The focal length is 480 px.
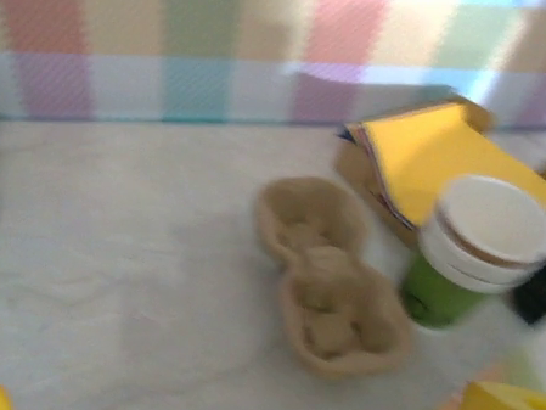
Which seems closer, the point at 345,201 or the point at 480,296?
the point at 480,296

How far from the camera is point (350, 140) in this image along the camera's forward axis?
0.56m

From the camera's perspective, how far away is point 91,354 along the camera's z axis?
0.39 metres

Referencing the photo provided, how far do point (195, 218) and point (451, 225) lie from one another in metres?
0.26

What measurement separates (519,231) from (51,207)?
44.2 cm

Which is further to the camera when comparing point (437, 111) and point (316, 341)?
point (437, 111)

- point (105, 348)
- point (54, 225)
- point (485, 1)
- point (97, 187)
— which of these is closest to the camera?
point (105, 348)

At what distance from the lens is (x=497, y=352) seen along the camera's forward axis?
47.4 cm

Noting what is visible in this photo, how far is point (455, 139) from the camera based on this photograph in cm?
64.0

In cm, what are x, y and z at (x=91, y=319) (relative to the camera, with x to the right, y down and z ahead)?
(-16.5, 10.4, 41.6)

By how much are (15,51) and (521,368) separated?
0.58 meters

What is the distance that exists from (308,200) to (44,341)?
0.29 meters

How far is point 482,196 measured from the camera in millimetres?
406

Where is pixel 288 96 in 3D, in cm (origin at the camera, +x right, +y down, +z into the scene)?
(2.0, -14.5, 65.7)

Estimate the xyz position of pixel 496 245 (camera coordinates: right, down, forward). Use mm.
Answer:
(167, 31, 372)

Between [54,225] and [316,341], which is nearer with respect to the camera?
[316,341]

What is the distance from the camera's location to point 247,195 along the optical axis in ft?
1.83

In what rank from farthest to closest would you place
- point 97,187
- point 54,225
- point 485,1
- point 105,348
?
1. point 485,1
2. point 97,187
3. point 54,225
4. point 105,348

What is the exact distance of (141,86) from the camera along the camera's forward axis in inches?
23.68

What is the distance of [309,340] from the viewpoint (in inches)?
16.85

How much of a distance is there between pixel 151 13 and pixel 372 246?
0.36 metres

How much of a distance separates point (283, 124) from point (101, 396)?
1.461 ft

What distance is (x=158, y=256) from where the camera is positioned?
18.78 inches
